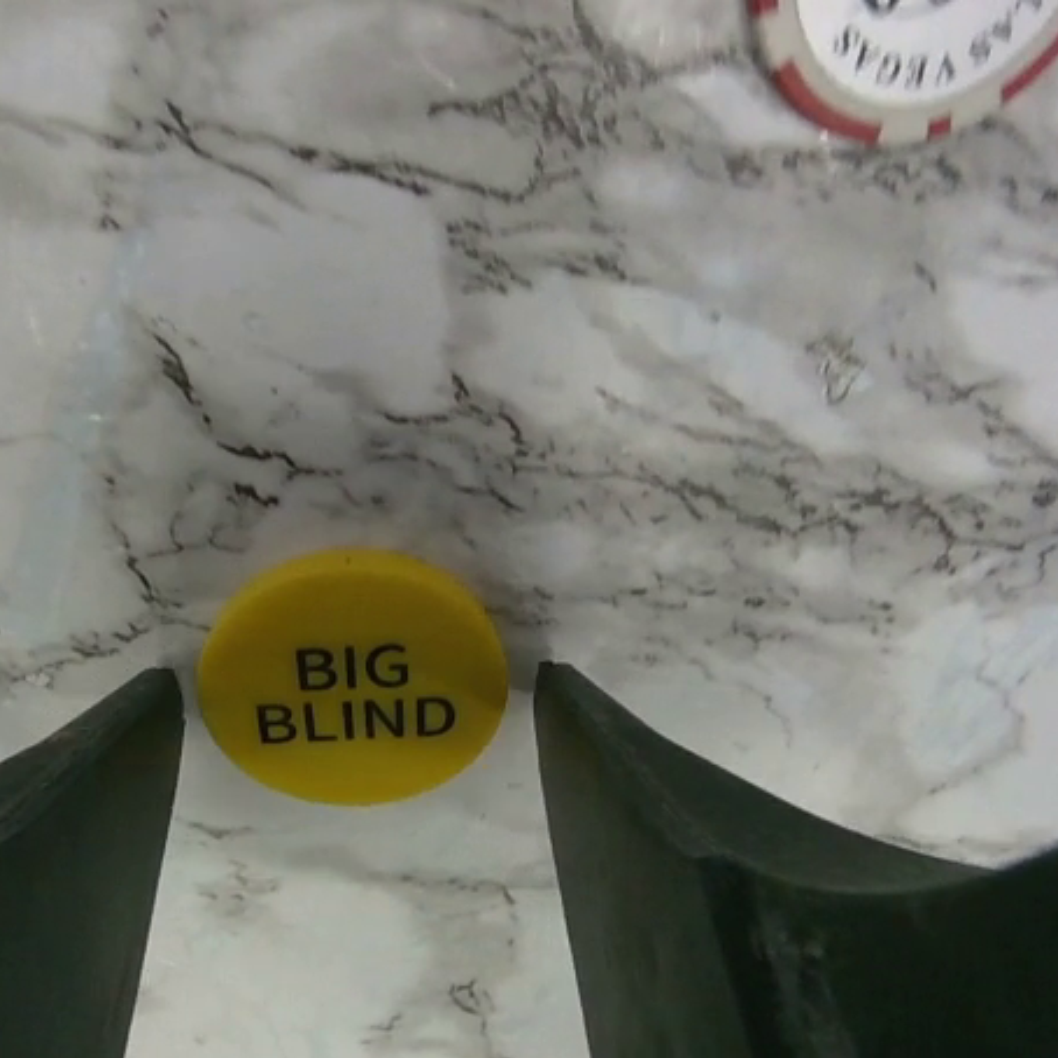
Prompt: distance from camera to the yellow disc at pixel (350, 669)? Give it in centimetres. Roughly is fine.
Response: Approximately 14 centimetres.

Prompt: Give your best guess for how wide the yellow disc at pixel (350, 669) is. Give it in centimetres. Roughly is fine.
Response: Roughly 5 centimetres.

